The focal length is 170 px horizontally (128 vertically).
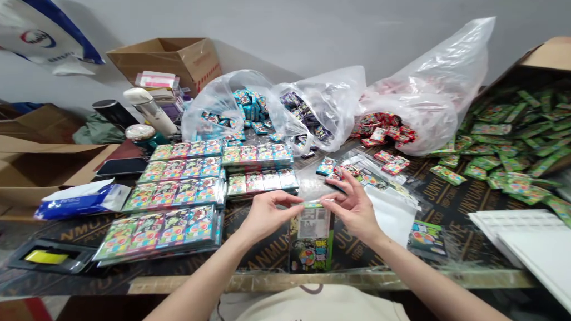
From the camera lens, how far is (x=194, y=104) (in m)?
0.512

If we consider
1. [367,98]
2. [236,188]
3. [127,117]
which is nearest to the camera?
[236,188]

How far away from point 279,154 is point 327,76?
1.403ft

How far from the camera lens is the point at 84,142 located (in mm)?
1232

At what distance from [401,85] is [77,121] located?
2.142m

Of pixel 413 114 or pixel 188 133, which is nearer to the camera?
pixel 413 114

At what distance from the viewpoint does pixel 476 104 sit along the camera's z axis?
0.591m

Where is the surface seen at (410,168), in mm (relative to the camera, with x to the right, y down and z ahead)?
(431, 36, 610)

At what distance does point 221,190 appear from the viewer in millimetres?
435

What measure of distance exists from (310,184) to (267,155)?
0.592 feet

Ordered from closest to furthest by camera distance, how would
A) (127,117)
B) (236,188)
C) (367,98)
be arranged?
(236,188), (127,117), (367,98)

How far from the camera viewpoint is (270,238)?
438 millimetres

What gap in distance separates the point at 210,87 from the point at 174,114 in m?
0.305

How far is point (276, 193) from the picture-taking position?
0.309m

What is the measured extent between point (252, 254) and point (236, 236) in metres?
0.185

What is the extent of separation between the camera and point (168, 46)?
832mm

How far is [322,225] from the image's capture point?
13.93 inches

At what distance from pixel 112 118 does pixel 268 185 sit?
58.6 cm

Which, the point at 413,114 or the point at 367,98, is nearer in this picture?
the point at 413,114

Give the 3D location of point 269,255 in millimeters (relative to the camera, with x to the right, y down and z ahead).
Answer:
(-36, 276, 413)

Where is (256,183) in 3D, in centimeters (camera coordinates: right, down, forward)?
(-7.9, 8.3, 48.9)

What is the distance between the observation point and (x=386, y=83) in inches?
27.19
